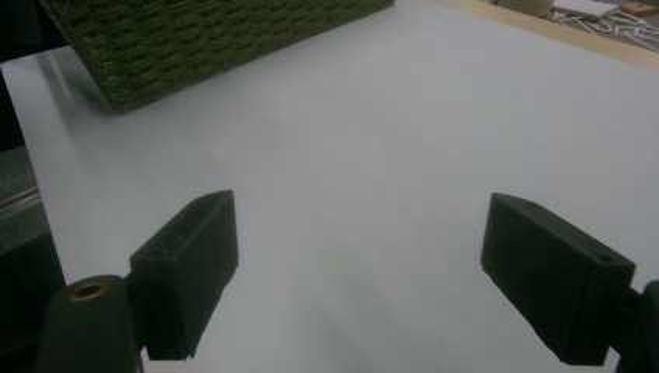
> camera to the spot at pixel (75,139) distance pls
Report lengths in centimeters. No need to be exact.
Approx. 29 cm.
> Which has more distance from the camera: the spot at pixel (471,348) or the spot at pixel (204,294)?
The spot at pixel (471,348).
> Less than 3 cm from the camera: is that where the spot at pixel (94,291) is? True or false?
False.
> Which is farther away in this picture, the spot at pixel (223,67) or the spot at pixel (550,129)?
The spot at pixel (223,67).
